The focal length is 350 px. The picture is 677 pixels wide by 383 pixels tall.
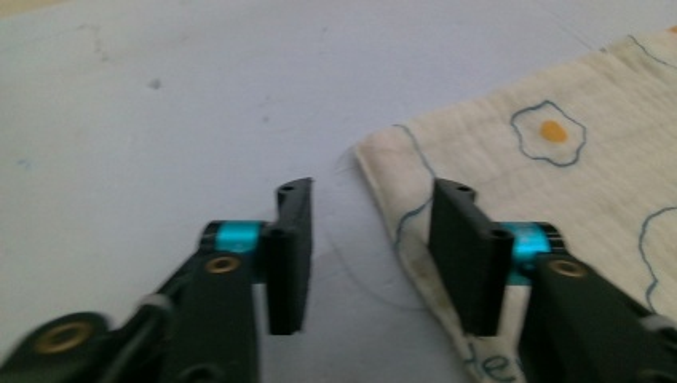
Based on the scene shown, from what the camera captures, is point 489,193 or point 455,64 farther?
point 455,64

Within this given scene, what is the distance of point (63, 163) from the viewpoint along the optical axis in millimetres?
137

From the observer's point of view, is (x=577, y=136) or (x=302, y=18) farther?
(x=302, y=18)

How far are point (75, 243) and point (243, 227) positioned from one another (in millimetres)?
80

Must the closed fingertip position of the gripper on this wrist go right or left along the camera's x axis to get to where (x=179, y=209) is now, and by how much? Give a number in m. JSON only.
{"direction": "left", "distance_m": 0.066}

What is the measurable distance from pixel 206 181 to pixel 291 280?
2.87 inches

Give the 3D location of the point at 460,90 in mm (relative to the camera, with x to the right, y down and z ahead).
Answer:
(52, -43, 148)

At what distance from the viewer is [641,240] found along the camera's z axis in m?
0.110

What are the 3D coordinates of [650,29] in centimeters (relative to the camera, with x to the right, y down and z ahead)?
(14.7, -7.7, 16.3)

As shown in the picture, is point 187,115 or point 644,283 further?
point 187,115

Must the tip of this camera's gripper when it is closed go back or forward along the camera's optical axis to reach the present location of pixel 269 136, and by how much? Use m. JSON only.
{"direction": "forward", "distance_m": 0.026}

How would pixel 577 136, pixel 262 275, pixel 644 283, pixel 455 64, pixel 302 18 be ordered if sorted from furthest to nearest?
pixel 302 18, pixel 455 64, pixel 577 136, pixel 644 283, pixel 262 275

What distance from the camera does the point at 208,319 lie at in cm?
5.3

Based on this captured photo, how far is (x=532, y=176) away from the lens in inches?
4.90

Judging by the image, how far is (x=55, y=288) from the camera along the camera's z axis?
11.1 centimetres

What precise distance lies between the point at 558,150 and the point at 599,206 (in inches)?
0.98

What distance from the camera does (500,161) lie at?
5.05 inches

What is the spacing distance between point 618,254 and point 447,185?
66 mm

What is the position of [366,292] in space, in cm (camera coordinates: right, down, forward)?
(0.8, 3.1, 10.6)

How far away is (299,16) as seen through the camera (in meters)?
0.180

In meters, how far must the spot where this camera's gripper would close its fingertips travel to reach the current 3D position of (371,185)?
0.015

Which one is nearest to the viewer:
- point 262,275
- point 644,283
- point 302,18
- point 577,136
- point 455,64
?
point 262,275

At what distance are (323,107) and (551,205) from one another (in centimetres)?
9.3

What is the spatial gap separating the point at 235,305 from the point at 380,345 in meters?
0.057

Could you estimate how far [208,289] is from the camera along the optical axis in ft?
0.196

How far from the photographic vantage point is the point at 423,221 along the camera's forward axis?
117mm

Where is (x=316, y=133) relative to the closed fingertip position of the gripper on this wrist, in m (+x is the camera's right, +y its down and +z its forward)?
(-0.018, -0.031, 0.025)
